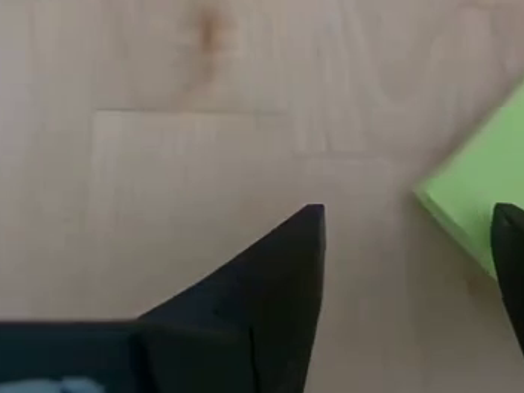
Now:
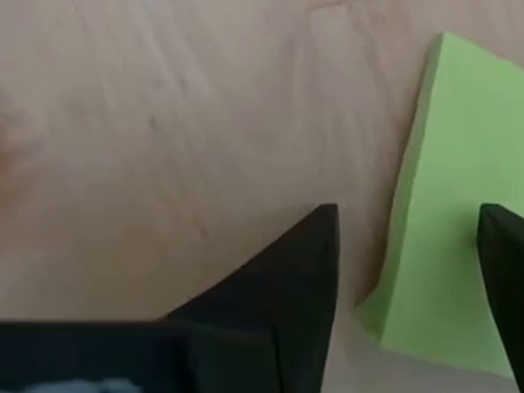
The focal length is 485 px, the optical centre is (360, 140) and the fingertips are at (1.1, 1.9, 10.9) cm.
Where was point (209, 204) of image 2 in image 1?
[339, 125]
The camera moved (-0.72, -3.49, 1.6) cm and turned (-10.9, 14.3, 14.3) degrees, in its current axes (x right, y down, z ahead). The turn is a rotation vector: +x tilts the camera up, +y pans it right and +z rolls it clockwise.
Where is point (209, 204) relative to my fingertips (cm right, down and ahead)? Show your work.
In image 1: (339, 125)
Lens distortion: small
Without the rotation = (339, 125) rotated by (10.9, -14.3, -14.3) degrees = (197, 51)
Disparity in y = 51 - 204 = -153 px
Pixels from centre = 51 - 140 = -89 px
Depth = (focal length * move down - pixels from centre * move ahead) / disparity = (485 * (-3.49) - (-89) * 1.6) / (-153) = (-1692.65 - (-142.4)) / (-153) = -1550.25 / (-153) = 10.1 cm
Right of the camera = (x - centre x) * depth / focal length = (209 - 360) * 10.1 / 485 = -3.1 cm
Down from the camera = (y - centre y) * depth / focal length = (204 - 140) * 10.1 / 485 = 1.3 cm
From the fingertips = (right, down, depth) - fingertips = (-3.1, 1.3, 10.1) - (1.1, 1.9, 10.9) = (-4.2, -0.6, -0.8) cm
Between the fingers? maybe
